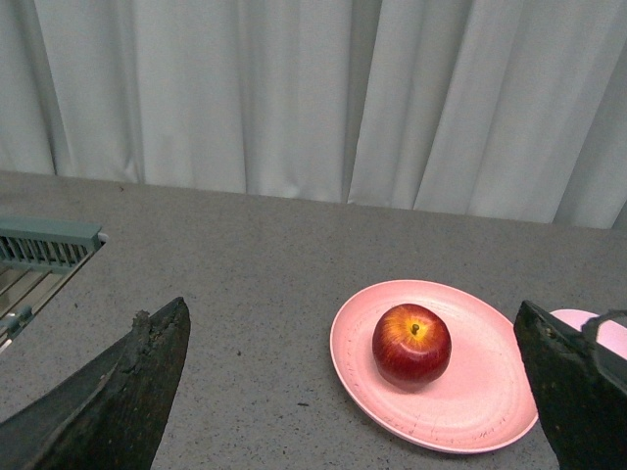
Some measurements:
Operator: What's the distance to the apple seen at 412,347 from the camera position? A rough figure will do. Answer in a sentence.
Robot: From the viewpoint of this photo, the apple seen at 412,347 is 38cm away.
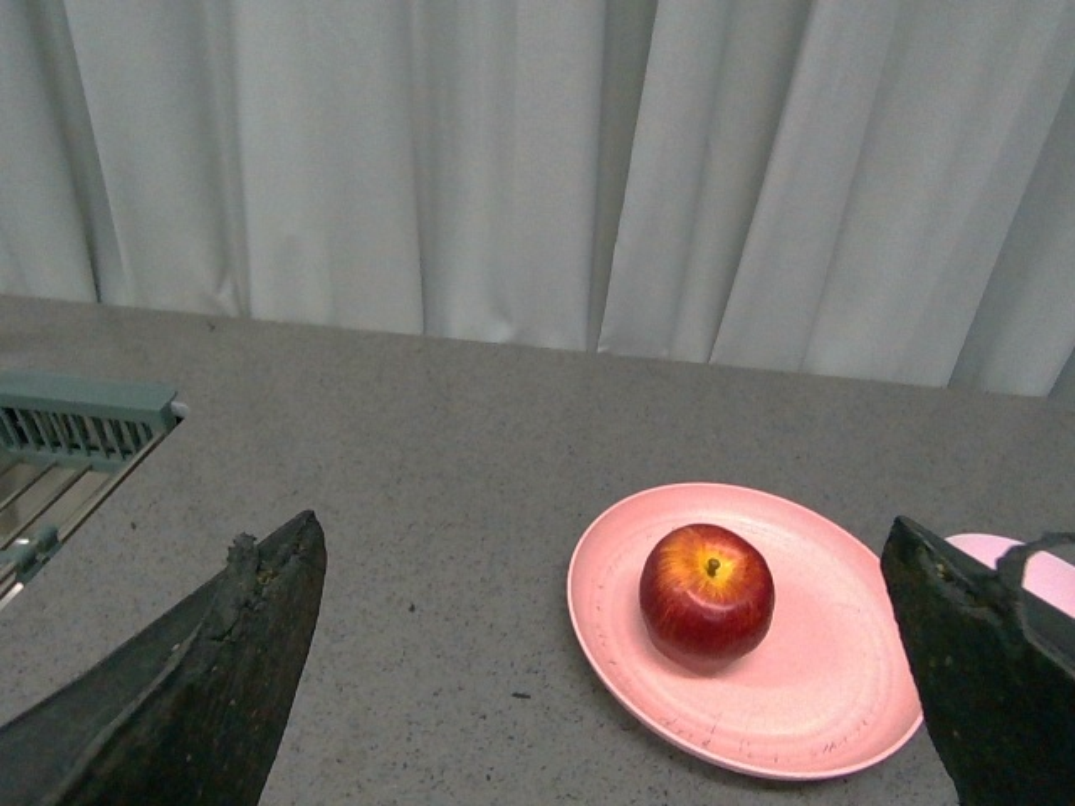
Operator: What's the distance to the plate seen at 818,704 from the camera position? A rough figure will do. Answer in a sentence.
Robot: From the viewpoint of this photo, the plate seen at 818,704 is 39cm away.
